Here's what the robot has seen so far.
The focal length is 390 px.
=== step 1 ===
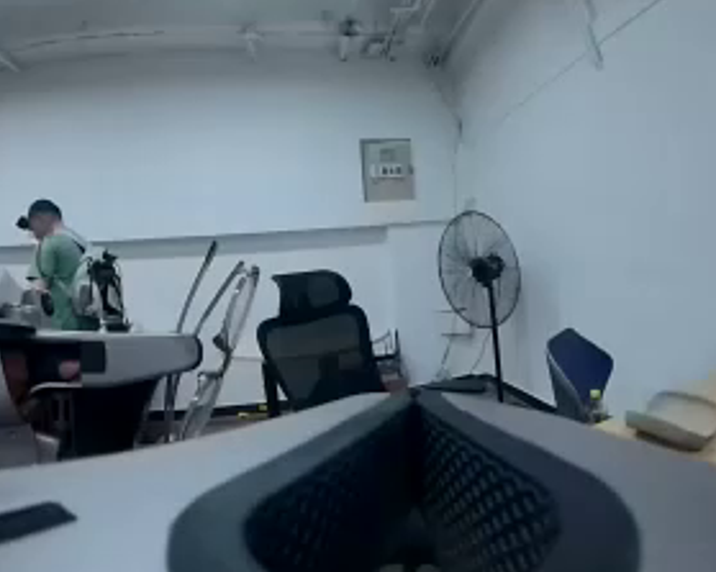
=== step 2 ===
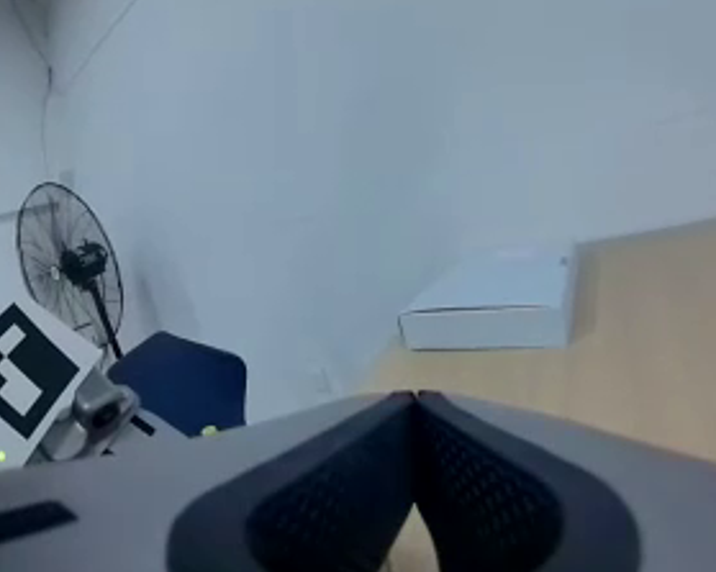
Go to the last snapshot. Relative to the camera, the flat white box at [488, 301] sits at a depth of 1.7 ft.
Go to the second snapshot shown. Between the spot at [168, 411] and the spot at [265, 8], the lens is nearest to the spot at [168, 411].
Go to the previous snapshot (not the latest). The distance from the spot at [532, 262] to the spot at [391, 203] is 4.2 ft.
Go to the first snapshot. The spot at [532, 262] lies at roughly 7.7 ft from the camera.
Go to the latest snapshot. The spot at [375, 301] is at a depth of 3.9 ft.
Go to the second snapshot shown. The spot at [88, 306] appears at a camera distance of 6.1 ft.
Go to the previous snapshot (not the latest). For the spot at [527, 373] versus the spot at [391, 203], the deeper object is the spot at [391, 203].
